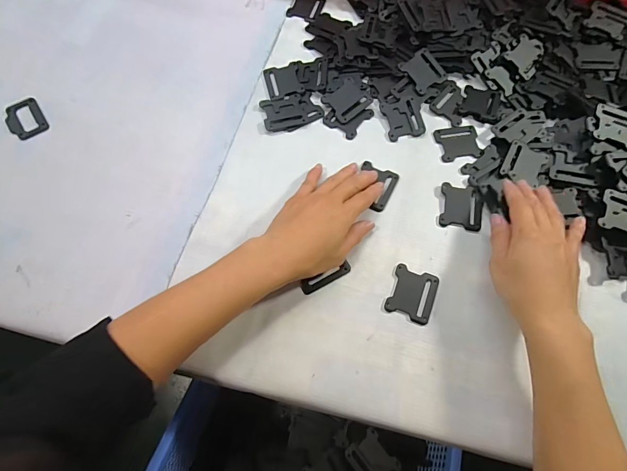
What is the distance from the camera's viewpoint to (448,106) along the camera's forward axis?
17.70 inches

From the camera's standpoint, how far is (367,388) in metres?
0.34

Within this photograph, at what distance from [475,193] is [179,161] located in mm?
333

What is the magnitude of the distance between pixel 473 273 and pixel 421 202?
0.09m

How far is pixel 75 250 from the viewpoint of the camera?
1.228ft

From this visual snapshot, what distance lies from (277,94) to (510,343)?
0.37 m

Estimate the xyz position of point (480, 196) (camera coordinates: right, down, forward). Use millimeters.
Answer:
(183, -43, 400)

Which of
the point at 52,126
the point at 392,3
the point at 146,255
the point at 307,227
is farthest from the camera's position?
the point at 392,3

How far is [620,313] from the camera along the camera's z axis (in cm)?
36.7

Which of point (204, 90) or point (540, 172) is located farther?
point (204, 90)

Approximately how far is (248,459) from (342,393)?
16.0 cm

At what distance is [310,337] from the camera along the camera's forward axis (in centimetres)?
34.9

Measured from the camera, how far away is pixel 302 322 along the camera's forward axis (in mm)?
355

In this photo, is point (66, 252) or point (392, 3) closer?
point (66, 252)

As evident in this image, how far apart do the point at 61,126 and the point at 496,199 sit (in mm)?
505

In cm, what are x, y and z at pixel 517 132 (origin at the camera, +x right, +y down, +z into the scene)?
(23.8, -12.0, 42.8)

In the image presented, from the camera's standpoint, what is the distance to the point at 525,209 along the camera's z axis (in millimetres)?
345

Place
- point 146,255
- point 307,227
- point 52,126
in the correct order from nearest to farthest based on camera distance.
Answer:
point 307,227
point 146,255
point 52,126

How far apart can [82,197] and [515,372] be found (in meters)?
0.48

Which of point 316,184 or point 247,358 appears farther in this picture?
point 316,184

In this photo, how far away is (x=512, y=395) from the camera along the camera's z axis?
334mm

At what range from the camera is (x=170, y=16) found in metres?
0.51

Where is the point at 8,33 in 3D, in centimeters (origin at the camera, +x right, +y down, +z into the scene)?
(-40.3, -26.7, 48.6)
